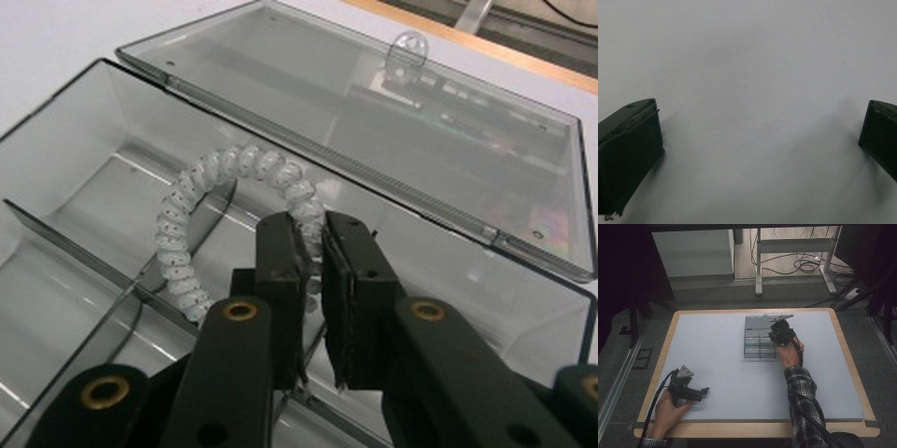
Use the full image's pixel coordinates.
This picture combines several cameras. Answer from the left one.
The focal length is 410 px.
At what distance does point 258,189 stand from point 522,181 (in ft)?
0.40

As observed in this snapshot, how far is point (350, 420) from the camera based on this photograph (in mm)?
128

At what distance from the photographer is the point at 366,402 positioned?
136 millimetres

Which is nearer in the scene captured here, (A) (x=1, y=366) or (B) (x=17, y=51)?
(A) (x=1, y=366)

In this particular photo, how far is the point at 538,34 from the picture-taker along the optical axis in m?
1.51

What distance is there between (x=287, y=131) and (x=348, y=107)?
82mm

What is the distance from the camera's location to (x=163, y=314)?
141 mm

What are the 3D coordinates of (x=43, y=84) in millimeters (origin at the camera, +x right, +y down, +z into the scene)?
(-131, -71, 199)

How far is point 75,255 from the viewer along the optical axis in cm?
13.9

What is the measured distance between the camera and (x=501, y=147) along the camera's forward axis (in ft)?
0.67

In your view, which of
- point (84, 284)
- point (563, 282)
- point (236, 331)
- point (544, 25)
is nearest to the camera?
point (236, 331)

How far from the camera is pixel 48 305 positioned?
0.475 ft

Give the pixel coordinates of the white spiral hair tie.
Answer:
[199,219]

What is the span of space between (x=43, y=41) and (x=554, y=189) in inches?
10.68

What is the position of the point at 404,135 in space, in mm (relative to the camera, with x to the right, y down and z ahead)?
(51, -43, 203)

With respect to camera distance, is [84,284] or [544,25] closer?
[84,284]

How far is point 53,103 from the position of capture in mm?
136

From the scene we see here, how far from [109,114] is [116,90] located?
1.2 centimetres
